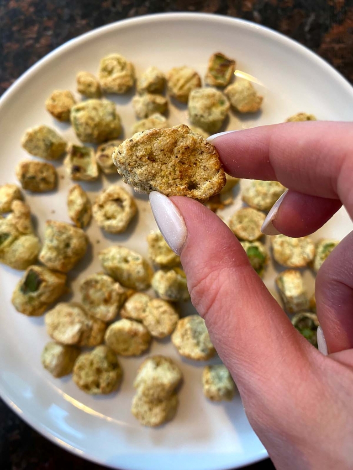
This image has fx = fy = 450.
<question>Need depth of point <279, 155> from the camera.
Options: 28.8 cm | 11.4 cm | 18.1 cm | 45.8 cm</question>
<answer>11.4 cm</answer>
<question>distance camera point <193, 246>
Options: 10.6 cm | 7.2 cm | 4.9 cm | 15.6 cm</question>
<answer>10.6 cm</answer>
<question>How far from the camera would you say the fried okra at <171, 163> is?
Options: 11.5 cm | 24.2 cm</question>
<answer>11.5 cm</answer>
